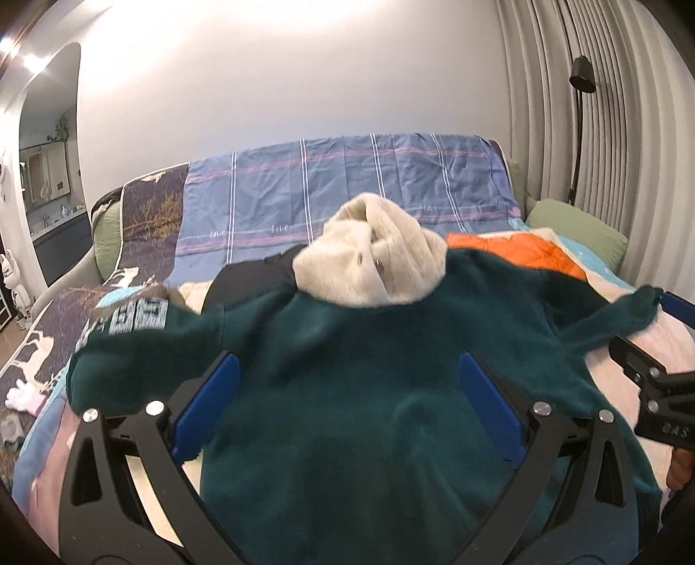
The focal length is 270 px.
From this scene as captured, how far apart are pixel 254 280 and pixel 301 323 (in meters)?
0.126

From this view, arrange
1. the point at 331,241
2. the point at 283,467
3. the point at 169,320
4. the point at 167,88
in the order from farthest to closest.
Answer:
1. the point at 167,88
2. the point at 331,241
3. the point at 169,320
4. the point at 283,467

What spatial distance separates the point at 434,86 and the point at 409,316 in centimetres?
134.2

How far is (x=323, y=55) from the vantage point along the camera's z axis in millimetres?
958

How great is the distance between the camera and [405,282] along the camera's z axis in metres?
0.365

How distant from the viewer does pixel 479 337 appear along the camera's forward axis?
0.343 meters

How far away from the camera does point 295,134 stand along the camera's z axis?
1097mm

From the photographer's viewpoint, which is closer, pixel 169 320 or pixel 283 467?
pixel 283 467

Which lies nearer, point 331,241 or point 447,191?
point 331,241

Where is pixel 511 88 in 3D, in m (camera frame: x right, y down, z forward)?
(0.976, -1.137, 1.060)

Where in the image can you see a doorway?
[44,174]

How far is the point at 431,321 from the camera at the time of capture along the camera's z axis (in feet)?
1.158

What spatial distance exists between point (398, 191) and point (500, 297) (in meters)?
0.776

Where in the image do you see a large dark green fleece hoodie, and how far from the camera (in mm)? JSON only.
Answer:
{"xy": [369, 391], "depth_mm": 311}

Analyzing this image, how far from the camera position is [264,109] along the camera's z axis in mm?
1029

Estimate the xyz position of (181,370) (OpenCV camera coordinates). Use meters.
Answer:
(-0.203, 0.111, 0.265)

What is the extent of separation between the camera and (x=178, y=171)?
0.958 metres

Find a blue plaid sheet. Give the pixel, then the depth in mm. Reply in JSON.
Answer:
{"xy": [348, 191], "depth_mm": 1021}

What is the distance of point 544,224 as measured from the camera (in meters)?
0.965

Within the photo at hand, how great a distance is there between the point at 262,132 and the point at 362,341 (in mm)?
1136
